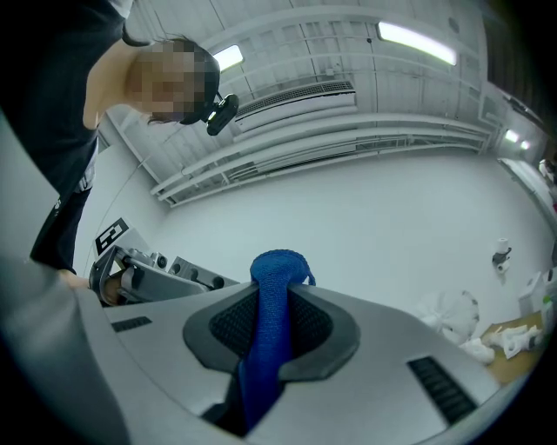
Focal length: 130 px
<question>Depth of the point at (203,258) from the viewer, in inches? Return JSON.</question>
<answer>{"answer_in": 45.3}</answer>
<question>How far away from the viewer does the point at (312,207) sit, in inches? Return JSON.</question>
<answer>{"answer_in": 44.8}</answer>
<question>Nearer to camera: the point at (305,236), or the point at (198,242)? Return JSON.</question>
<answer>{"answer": "point at (305,236)"}</answer>
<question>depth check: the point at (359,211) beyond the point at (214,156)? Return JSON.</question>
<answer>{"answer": false}</answer>
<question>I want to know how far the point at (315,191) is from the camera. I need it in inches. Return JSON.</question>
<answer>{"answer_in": 49.2}</answer>
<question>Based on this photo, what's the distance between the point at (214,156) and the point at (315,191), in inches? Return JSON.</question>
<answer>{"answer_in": 48.0}</answer>
